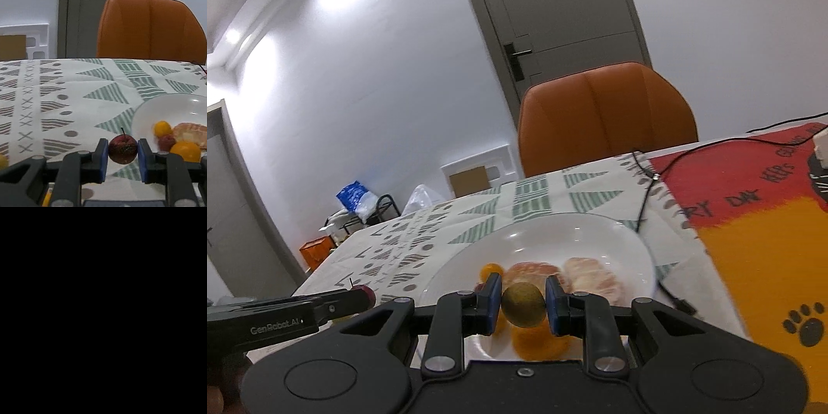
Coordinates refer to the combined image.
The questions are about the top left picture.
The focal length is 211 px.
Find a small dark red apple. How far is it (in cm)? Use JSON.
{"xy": [123, 148], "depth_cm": 13.7}
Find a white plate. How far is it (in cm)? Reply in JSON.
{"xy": [197, 104], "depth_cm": 33.2}
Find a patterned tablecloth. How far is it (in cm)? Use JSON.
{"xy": [19, 103], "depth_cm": 32.0}
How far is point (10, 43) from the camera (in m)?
1.437
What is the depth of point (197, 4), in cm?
128.7
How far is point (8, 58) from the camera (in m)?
1.477
